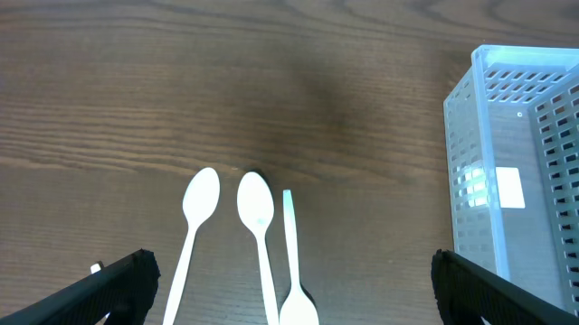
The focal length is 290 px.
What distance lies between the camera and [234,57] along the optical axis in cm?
37.5

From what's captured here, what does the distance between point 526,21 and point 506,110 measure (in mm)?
145

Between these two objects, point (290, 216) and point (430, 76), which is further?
point (430, 76)

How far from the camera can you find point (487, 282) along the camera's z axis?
7.0cm

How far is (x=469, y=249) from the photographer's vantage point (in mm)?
280

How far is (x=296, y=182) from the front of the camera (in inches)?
12.91

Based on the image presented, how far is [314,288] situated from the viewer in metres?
0.297

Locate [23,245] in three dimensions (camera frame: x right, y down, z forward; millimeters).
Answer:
(-287, 88, 311)

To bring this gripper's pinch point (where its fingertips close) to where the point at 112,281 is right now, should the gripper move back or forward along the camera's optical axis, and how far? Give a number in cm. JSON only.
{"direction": "back", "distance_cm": 2.2}

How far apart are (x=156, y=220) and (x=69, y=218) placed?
98 mm

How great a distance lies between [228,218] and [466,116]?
0.877 ft

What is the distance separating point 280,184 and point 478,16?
0.348 metres

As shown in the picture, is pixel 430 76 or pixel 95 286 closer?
pixel 95 286

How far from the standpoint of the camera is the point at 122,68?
37.2 centimetres

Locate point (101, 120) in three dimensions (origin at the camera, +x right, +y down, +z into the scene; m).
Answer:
(-0.229, -0.051, 0.351)

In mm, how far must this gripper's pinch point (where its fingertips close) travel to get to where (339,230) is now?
227

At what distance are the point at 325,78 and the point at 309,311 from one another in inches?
10.36

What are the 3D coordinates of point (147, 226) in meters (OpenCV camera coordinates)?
(-0.156, 0.068, 0.316)

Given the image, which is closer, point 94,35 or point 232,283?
point 232,283

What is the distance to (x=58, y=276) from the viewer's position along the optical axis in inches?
11.89

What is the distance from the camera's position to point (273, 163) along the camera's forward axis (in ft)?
1.097

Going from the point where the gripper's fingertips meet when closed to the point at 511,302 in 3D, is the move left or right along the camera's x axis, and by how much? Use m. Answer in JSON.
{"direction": "right", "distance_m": 0.048}

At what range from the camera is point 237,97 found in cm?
35.9

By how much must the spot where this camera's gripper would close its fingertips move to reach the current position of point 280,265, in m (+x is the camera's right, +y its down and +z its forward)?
(-0.010, 0.073, 0.208)

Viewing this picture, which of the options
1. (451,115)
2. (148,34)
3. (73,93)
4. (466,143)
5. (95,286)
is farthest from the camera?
(148,34)

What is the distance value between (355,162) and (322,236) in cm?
9.0

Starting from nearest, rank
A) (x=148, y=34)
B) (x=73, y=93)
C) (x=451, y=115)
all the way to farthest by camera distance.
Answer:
(x=451, y=115) < (x=73, y=93) < (x=148, y=34)
